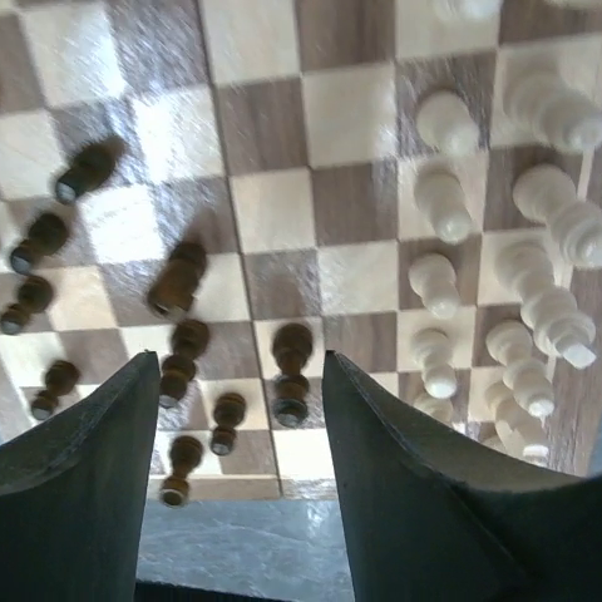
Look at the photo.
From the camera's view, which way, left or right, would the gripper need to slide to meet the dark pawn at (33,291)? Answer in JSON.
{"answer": "left"}
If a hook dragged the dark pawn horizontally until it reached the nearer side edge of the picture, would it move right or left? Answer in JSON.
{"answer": "left"}
